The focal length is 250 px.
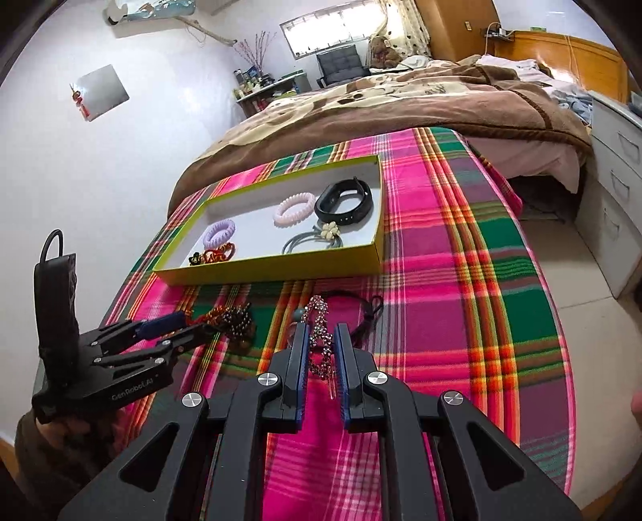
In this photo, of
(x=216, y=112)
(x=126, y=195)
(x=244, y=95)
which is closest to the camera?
(x=126, y=195)

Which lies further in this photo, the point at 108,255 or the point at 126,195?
the point at 126,195

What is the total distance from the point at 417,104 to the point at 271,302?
2.605ft

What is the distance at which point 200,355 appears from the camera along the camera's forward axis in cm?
19.2

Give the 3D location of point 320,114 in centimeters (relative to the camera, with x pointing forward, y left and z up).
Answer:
(79.5, -0.7, 57.8)

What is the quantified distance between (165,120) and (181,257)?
1.879 m

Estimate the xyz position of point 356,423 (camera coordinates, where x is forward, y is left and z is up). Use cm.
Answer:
(6.3, -1.1, -4.6)

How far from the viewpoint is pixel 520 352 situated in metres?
0.105

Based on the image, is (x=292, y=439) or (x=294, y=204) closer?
(x=292, y=439)

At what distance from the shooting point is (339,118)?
2.376ft

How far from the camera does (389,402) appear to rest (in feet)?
0.206

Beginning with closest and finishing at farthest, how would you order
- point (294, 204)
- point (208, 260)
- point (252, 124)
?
point (208, 260), point (294, 204), point (252, 124)

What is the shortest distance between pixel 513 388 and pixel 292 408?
0.405 ft

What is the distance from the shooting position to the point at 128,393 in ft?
0.345

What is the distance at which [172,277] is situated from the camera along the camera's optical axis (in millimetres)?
263

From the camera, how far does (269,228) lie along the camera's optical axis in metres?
0.281

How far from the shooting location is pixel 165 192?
1486 mm

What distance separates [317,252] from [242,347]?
0.096 metres

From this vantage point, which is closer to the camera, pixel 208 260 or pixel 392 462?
pixel 392 462

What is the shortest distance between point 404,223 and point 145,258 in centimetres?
45.4

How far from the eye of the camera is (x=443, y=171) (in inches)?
9.66

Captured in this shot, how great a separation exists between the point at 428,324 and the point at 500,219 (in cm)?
12.2

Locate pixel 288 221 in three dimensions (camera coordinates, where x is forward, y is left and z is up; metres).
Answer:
(0.271, 0.034, 0.053)
